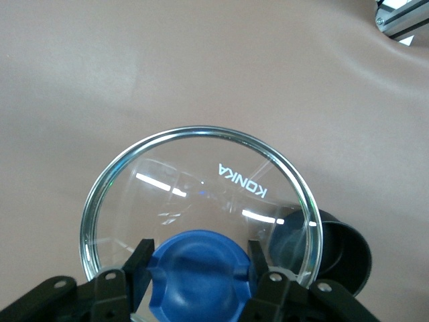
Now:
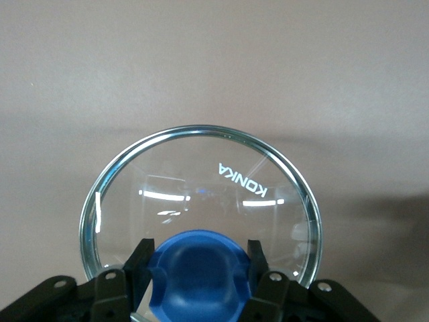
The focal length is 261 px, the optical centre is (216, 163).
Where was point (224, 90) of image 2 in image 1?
[143, 96]
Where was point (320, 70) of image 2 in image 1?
[212, 98]
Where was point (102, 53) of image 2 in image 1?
[63, 48]
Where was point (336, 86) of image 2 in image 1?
[222, 112]
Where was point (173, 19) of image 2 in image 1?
[118, 39]
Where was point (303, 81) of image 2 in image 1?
[199, 103]
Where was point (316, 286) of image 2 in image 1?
on the gripper
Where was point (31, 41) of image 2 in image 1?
[13, 26]
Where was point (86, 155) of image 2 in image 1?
[35, 116]
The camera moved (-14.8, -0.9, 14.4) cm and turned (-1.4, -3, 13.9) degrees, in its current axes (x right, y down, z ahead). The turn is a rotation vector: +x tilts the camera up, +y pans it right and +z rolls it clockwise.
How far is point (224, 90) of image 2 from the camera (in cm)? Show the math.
Same point in image 1: (143, 96)
Lens distortion: small
Corrected for the turn = (143, 96) rotated by (1.4, 3, -13.9) degrees = (143, 108)
Disparity in x = 143 - 224 = -81 px
Pixels from centre = 143 - 216 = -73 px
Depth = (focal length * move right - pixels from centre * move ahead) / disparity = (261 * (-14.8) - (-73) * 14.4) / (-81) = (-3862.8 - (-1051.2)) / (-81) = -2811.6 / (-81) = 34.7 cm
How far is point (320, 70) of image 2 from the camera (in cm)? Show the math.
Same point in image 1: (212, 98)
Lens distortion: small
Corrected for the turn = (212, 98) rotated by (1.4, 3, -13.9) degrees = (209, 93)
Disparity in x = 209 - 320 = -111 px
Pixels from centre = 209 - 216 = -7 px
Depth = (focal length * move right - pixels from centre * move ahead) / disparity = (261 * (-14.8) - (-7) * 14.4) / (-111) = (-3862.8 - (-100.8)) / (-111) = -3762 / (-111) = 33.9 cm
